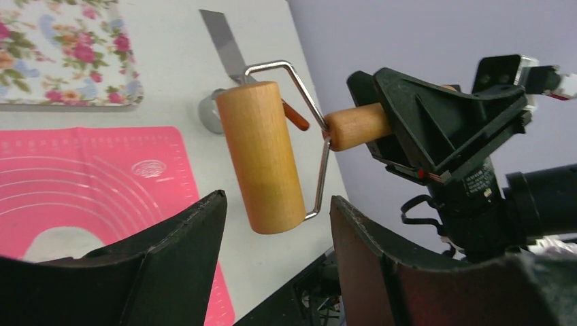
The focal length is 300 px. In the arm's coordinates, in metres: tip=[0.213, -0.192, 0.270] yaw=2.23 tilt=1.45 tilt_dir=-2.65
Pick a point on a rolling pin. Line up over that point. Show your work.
Rolling pin: pixel (249, 104)
Spot straight below the gripper: (71, 255)
Offset right in the picture ≈ -0.016 m (measured in the arm's xy plane; from this camera angle, the point appears right of the landing spot)
Offset up in the picture ≈ 0.055 m
Picture right, in the arm's axes = (cos(yaw), sin(yaw)) = (cos(2.23), sin(2.23)) = (-0.612, 0.790)
Picture up, in the arm's axes = (-sin(yaw), cos(yaw)) = (-0.790, -0.612)
Move = offset right * picture right + offset up * picture up = -0.016 * (-0.612, 0.790) + 0.055 * (-0.790, -0.612) = (-0.034, -0.046) m
Goal = tip + move = (0.213, -0.192) + (-0.034, -0.046) = (0.179, -0.238) m
Length of the move = sqrt((-0.034)^2 + (-0.046)^2) = 0.057 m
Lined up before moving (within 0.02 m)? 0.057 >= 0.02, so no
